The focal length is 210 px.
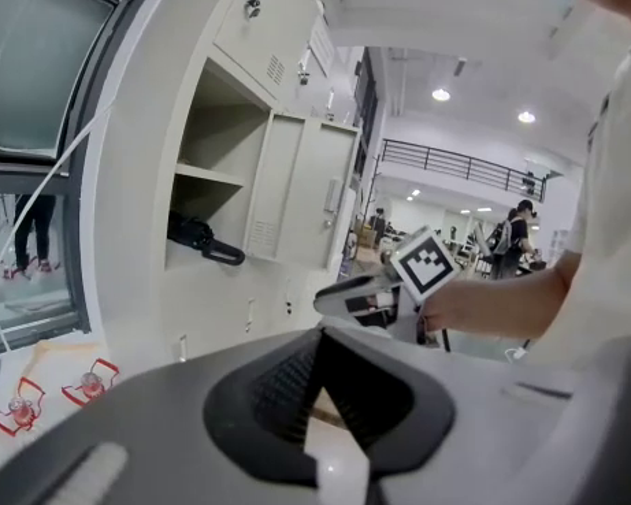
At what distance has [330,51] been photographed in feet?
2.053

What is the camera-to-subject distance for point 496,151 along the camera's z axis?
4665 millimetres

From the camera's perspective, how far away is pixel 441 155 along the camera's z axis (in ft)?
17.249

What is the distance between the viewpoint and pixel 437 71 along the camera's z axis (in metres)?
3.363

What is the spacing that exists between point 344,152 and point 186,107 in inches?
15.80

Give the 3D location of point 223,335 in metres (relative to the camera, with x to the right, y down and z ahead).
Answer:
(-0.281, 0.262, 0.593)

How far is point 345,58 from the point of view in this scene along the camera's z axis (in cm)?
183.2

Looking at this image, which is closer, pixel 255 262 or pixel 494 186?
pixel 255 262

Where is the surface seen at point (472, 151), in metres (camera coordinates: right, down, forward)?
(4.800, -2.960, 4.918)

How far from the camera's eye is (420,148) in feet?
17.589

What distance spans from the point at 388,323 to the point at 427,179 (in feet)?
21.581

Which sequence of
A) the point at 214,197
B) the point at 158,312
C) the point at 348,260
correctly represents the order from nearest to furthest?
the point at 158,312 < the point at 214,197 < the point at 348,260

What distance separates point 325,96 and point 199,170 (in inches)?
25.87

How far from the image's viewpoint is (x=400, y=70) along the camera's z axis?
3709mm

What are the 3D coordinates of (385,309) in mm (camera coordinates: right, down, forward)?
(94, 79, 269)

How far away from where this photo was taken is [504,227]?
1.879m

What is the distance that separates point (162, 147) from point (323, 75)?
0.722 meters

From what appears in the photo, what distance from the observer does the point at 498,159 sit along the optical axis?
15.368 feet

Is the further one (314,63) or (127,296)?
(314,63)

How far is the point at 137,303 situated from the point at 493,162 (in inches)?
305.69

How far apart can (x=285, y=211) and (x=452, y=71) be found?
225.79 inches

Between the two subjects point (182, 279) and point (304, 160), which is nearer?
point (182, 279)

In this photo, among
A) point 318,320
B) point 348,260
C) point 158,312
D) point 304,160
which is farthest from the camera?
point 348,260
